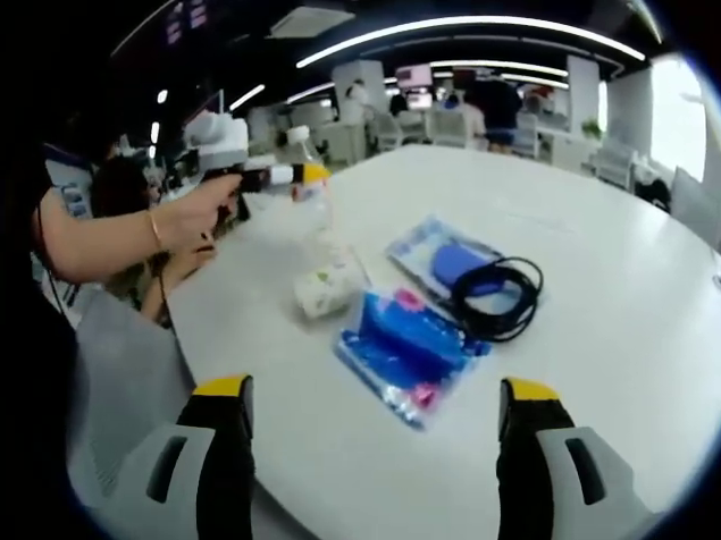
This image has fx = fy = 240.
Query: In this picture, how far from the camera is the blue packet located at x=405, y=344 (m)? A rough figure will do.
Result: The blue packet located at x=405, y=344 sits about 0.21 m away.
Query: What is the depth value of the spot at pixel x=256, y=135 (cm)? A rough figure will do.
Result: Maybe 429 cm.
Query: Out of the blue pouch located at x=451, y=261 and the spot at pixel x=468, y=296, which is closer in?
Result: Pretty sure it's the spot at pixel x=468, y=296.
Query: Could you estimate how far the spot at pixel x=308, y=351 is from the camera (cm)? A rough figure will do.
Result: Roughly 25 cm.
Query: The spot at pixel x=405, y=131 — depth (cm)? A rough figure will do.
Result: 277 cm.
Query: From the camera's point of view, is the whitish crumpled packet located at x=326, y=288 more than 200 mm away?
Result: yes
